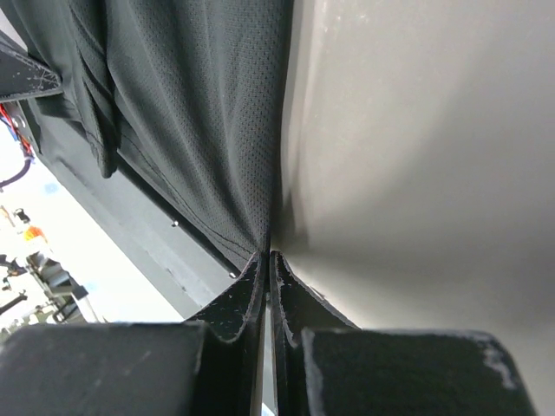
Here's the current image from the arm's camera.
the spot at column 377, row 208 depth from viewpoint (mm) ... 105
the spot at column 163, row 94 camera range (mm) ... 146
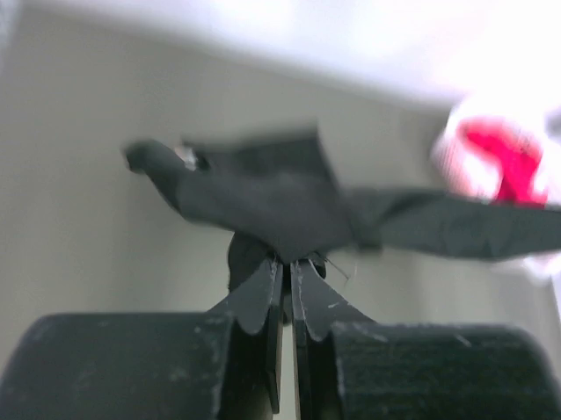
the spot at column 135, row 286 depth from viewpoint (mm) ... 475
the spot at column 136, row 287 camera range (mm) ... 475
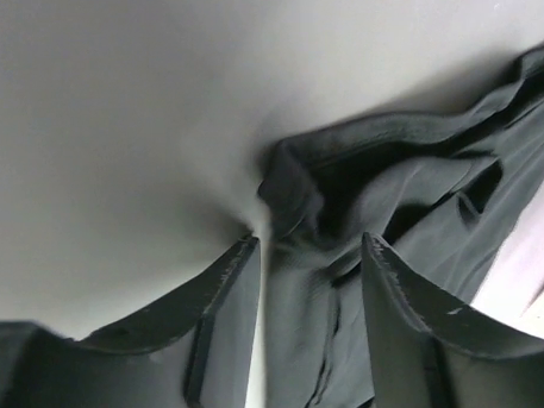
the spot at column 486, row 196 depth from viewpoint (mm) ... 218
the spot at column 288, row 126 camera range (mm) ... 130
